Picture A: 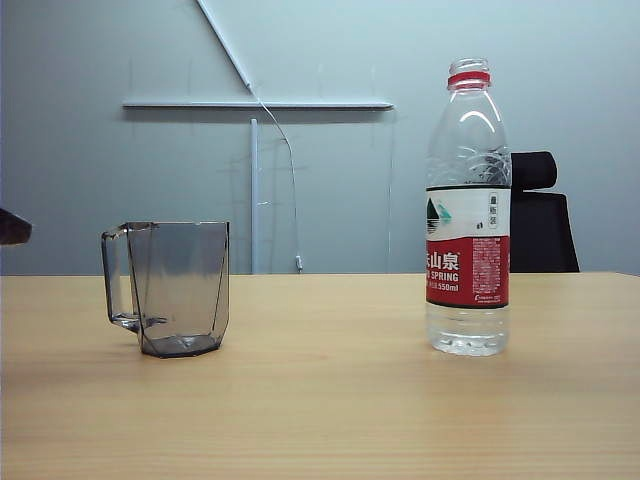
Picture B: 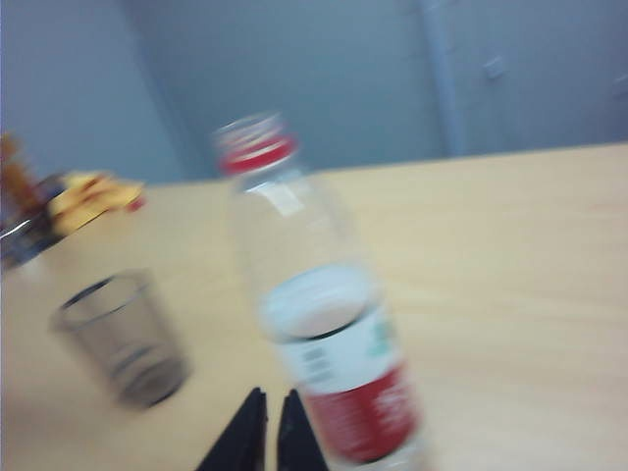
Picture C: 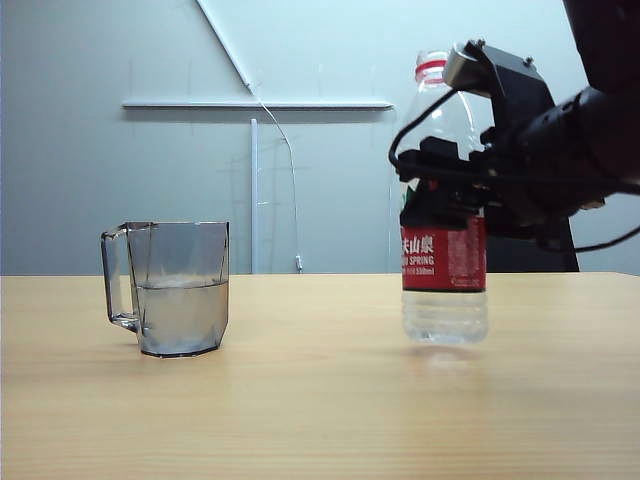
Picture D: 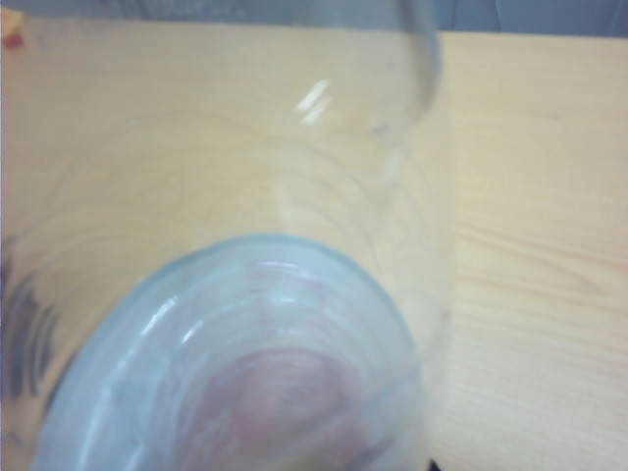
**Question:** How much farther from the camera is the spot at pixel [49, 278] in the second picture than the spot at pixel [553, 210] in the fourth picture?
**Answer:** 470 mm

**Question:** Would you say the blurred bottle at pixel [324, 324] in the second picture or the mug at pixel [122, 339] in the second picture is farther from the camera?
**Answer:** The mug

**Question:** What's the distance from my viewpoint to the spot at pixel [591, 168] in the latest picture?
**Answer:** About 328 mm

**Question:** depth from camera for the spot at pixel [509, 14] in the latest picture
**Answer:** About 1534 mm

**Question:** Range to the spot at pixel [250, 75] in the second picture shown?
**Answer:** About 2208 mm

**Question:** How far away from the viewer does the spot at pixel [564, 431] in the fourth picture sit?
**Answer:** About 191 mm

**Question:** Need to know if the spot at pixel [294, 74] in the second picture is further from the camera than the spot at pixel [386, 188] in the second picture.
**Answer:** Yes

